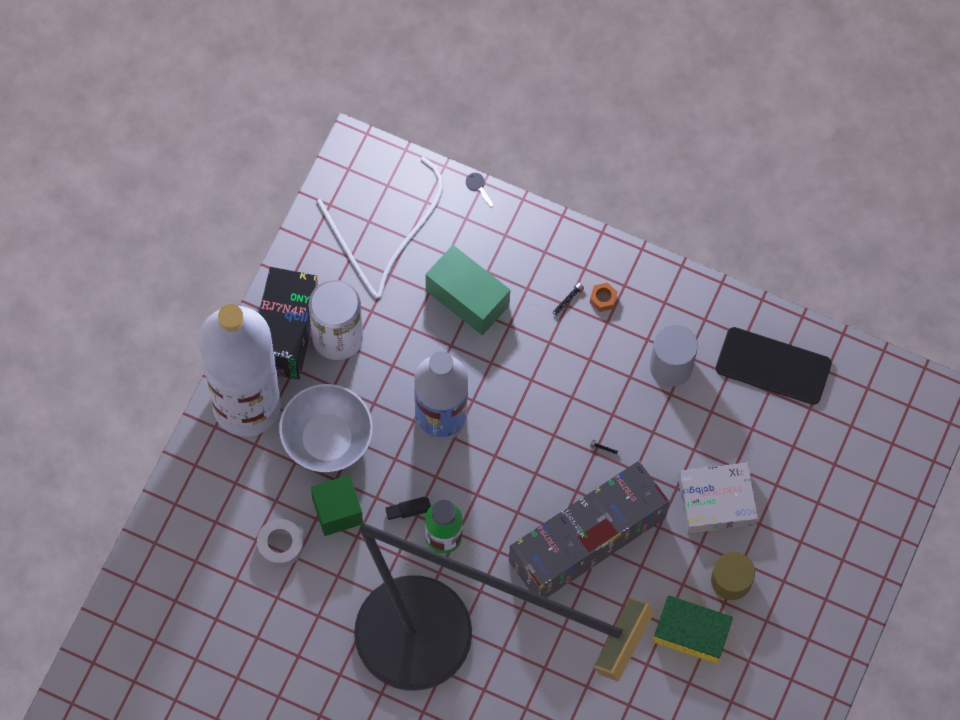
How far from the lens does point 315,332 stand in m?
3.77

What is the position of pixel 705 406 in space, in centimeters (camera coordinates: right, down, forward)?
(29.2, 6.0, 381.2)

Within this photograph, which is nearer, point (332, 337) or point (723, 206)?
point (332, 337)

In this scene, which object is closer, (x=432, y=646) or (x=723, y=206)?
(x=432, y=646)

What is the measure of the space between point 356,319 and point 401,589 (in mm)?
346

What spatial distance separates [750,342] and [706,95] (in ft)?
3.84

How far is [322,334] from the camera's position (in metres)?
3.75

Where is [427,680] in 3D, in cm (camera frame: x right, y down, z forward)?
(-6.5, 39.8, 366.0)

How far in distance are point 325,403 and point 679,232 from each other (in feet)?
3.94

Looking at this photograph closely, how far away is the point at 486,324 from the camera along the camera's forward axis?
3.82m

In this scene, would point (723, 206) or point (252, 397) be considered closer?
point (252, 397)

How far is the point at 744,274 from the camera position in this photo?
4813 millimetres

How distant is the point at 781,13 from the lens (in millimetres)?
4984

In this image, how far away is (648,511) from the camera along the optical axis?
3688mm

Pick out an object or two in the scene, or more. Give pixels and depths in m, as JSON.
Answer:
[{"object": "bowl", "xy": [326, 428], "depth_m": 3.791}, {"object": "plug", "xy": [408, 508], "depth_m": 3.739}]

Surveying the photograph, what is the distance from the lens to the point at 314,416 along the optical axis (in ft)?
12.45

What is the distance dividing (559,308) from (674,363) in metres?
0.19

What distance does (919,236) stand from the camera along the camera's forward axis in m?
4.84
